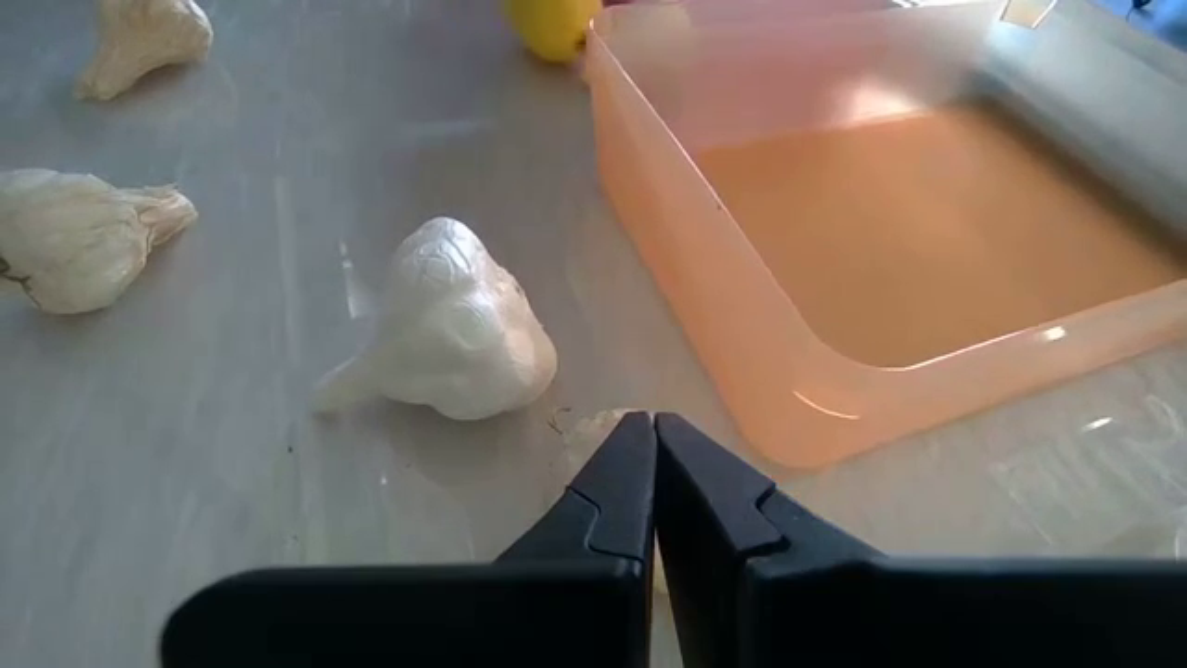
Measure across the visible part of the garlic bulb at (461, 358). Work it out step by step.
True size ≈ 5.2 cm
Opposite edges: (375, 309), (533, 400)
Size in pixels = √((533 − 375)² + (400 − 309)²) = 182 px
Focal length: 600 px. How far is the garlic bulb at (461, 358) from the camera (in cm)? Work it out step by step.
Depth = focal length × true size / size in pixels = 600 × 5.2 / 182 = 17.1 cm
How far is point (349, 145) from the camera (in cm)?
27.7
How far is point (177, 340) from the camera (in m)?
0.203
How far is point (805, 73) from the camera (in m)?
0.289
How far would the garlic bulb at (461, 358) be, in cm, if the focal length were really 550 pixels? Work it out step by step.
Depth = focal length × true size / size in pixels = 550 × 5.2 / 182 = 15.7 cm
